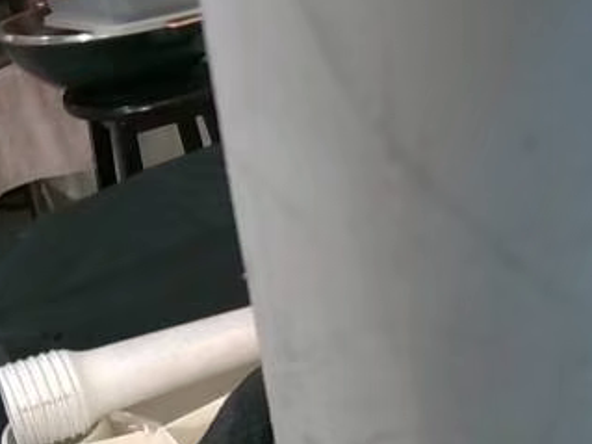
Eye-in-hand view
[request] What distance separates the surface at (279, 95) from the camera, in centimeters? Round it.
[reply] 5
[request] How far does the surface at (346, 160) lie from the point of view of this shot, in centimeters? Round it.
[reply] 5
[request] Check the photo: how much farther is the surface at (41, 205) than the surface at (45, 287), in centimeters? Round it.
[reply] 72
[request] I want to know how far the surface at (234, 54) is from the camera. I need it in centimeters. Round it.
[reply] 5
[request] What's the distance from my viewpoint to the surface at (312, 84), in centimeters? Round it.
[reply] 5
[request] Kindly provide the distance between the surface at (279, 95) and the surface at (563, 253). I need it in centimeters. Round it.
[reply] 2
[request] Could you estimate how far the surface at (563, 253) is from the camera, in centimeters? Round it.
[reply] 5
